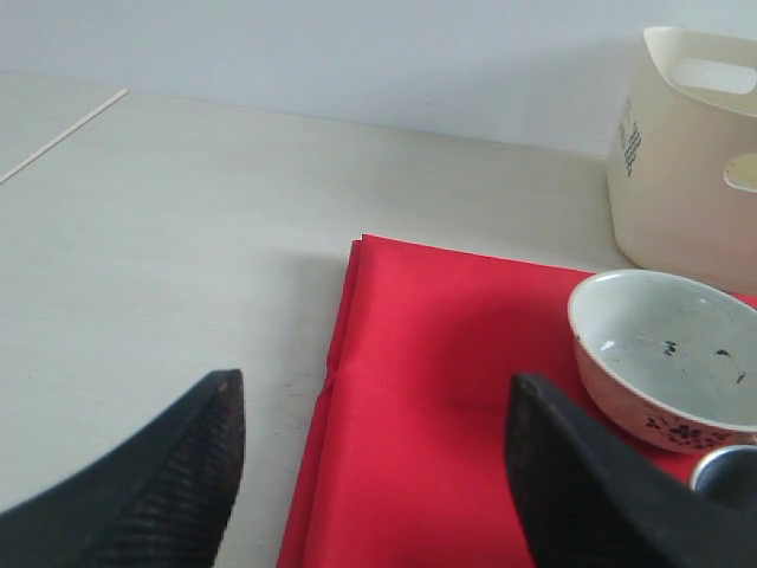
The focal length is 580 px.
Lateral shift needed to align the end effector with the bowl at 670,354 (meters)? 0.187 m to the right
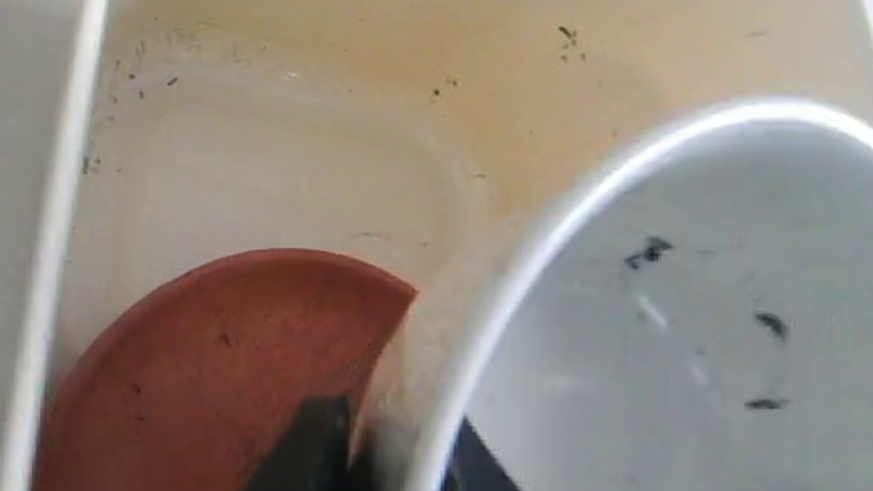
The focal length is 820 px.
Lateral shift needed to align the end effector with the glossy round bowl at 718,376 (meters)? 0.064 m to the right
